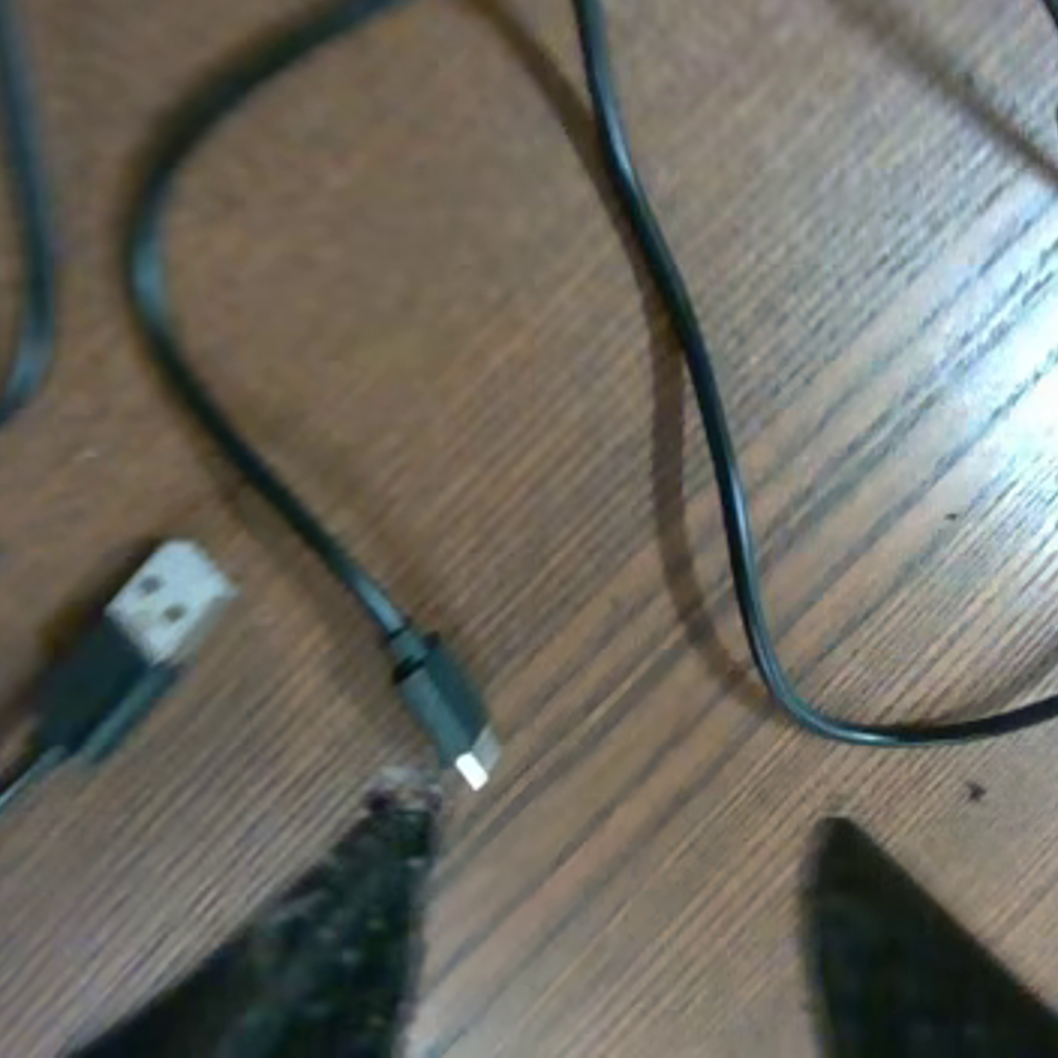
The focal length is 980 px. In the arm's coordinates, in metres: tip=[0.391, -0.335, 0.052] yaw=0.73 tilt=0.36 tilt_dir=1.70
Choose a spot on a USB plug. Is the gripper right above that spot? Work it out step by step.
USB plug: at (106, 683)
Going straight down, the gripper lands at: (548, 675)
Error right in the picture ≈ -0.062 m
Error up in the picture ≈ 0.004 m
Picture right, in the arm's axes = (cos(yaw), sin(yaw)) = (cos(0.73), sin(0.73)) = (0.745, 0.667)
Picture up, in the arm's axes = (-sin(yaw), cos(yaw)) = (-0.667, 0.745)
Move = error right × picture right + error up × picture up = -0.062 × (0.745, 0.667) + 0.004 × (-0.667, 0.745) = (-0.049, -0.038) m
Goal = tip + move = (0.391, -0.335) + (-0.049, -0.038) = (0.342, -0.373) m
Distance to move = √((-0.049)² + (-0.038)²) = 0.062 m
Lined up (within 0.02 m)? 0.062 ≥ 0.02, so no
